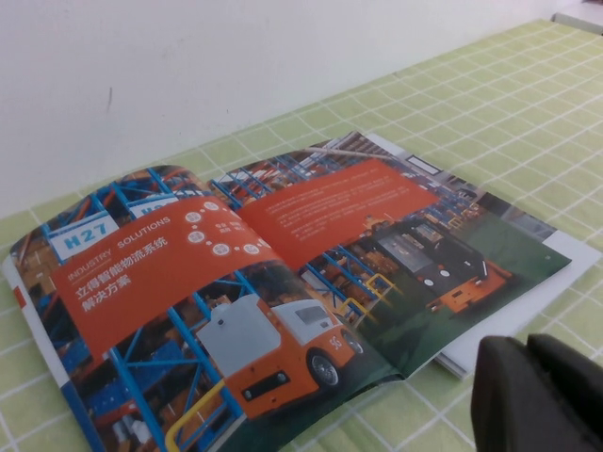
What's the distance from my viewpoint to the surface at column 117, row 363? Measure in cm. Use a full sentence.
The camera sees the surface at column 117, row 363 at a depth of 39.3 cm.
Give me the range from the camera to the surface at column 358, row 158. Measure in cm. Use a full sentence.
The estimated depth of the surface at column 358, row 158 from the camera is 66.5 cm.
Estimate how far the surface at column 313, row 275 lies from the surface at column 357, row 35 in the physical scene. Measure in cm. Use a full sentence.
Going straight from the surface at column 357, row 35 to the surface at column 313, row 275 covers 43.8 cm.
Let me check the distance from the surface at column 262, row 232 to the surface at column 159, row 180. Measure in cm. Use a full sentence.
The distance from the surface at column 262, row 232 to the surface at column 159, row 180 is 10.6 cm.
